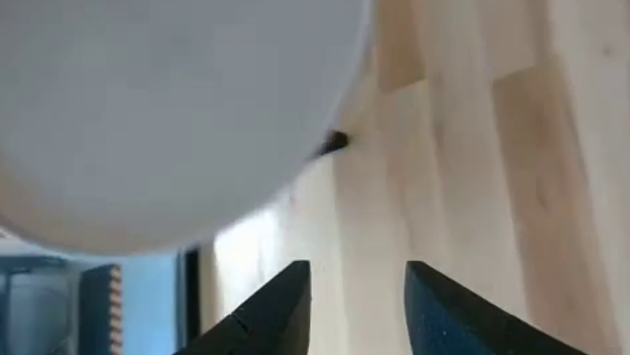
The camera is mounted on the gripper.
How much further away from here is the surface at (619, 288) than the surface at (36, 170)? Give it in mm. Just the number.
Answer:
33
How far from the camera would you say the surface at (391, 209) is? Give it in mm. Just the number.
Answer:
321
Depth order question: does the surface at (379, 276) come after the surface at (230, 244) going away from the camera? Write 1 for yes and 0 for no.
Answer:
0
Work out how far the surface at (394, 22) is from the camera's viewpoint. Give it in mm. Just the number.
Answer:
347
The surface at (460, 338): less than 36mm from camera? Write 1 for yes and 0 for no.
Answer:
0
